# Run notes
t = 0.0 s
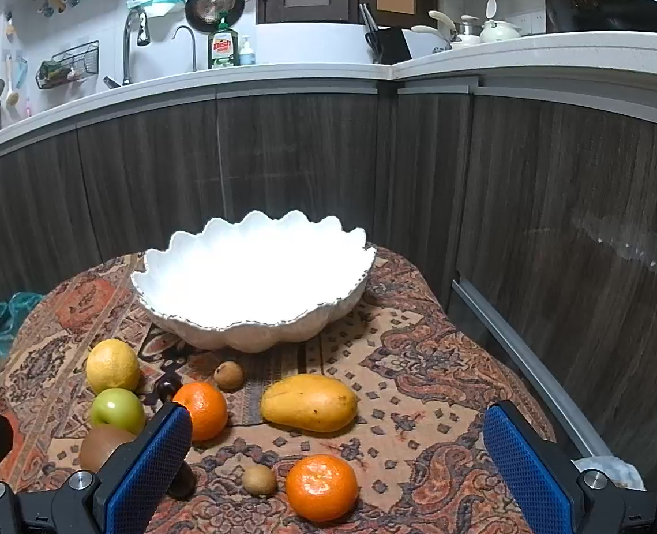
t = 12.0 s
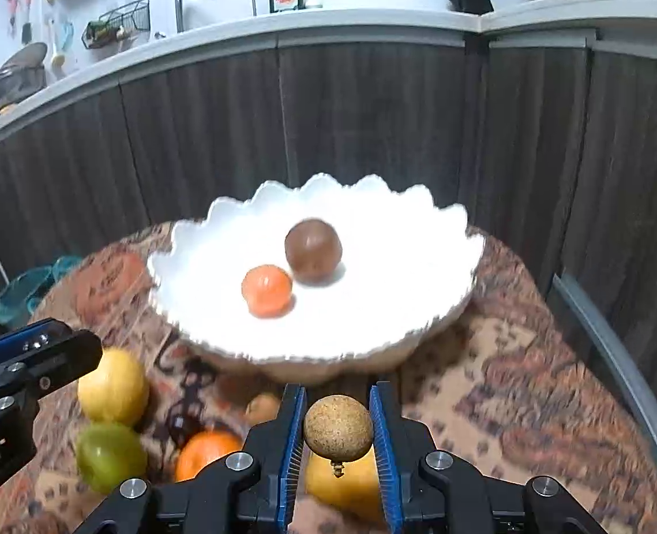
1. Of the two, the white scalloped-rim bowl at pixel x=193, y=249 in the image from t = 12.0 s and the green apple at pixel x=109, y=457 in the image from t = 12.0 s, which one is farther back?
the white scalloped-rim bowl
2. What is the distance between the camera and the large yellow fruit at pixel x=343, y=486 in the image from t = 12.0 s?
about 15.3 centimeters
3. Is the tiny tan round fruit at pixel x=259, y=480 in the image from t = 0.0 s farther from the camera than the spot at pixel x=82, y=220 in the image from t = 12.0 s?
no
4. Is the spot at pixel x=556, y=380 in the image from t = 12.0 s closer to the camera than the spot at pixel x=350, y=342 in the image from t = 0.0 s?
yes
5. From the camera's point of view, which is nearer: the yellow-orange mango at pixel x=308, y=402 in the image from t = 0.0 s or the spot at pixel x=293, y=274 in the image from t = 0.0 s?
the yellow-orange mango at pixel x=308, y=402 in the image from t = 0.0 s
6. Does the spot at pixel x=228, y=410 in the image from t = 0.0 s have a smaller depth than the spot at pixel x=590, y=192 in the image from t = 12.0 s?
yes
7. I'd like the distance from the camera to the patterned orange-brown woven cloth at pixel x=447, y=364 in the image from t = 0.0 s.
about 32.3 centimeters
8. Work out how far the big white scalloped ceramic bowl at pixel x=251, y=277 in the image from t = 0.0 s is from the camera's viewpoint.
about 47.4 centimeters
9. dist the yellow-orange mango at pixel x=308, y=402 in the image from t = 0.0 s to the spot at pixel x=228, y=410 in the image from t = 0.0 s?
about 8.0 centimeters
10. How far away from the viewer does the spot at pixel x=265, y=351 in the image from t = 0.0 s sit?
about 34.9 centimeters
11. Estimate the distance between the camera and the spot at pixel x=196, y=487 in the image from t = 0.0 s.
about 20.6 centimeters
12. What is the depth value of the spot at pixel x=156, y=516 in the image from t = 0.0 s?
about 17.7 centimeters
